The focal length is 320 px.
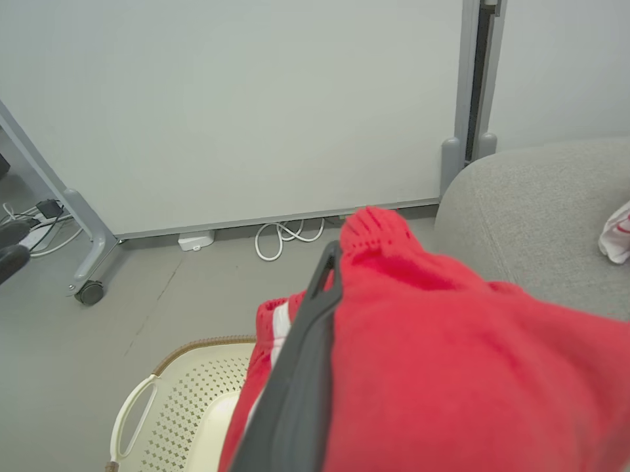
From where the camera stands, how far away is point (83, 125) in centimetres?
74.6

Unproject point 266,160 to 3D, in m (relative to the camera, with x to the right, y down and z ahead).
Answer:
(-0.111, -0.177, 0.761)

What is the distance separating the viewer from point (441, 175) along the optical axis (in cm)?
74.3

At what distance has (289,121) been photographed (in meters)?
0.691

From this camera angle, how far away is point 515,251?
0.946ft

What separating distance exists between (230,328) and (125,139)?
19.06 inches

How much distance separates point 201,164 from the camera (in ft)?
2.571

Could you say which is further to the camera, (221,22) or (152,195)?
(152,195)

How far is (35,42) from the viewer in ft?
2.080

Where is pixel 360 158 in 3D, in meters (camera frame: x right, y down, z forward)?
(0.106, -0.179, 0.735)

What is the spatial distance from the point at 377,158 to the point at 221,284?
49.5 centimetres

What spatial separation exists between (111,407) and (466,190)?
0.756 metres

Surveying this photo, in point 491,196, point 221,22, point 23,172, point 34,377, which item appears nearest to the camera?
point 491,196

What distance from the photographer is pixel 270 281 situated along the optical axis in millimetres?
811

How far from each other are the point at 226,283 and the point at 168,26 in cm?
55.6

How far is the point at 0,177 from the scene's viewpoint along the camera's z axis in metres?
1.851

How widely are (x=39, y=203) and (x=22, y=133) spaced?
1.971 ft

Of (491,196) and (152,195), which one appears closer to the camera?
(491,196)

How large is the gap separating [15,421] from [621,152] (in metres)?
1.141

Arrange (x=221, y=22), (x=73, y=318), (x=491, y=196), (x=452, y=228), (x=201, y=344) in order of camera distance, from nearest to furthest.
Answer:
(x=491, y=196)
(x=452, y=228)
(x=201, y=344)
(x=221, y=22)
(x=73, y=318)

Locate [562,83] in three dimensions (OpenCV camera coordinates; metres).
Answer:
(0.493, -0.306, 0.570)

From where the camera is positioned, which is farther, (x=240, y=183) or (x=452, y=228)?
(x=240, y=183)

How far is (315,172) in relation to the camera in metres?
0.768
